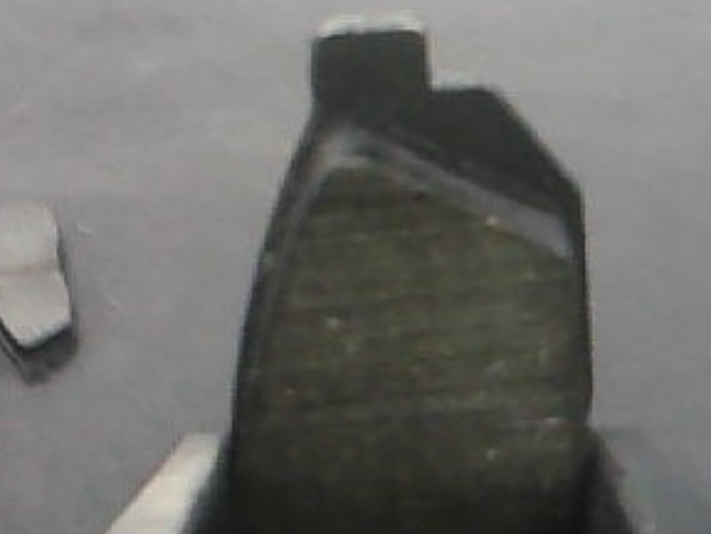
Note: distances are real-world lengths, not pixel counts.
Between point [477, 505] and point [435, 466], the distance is 6 millimetres.
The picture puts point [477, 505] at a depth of 118 millimetres.
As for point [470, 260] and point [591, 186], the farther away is point [591, 186].
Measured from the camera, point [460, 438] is 117 millimetres away.
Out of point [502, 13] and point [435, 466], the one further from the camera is point [502, 13].
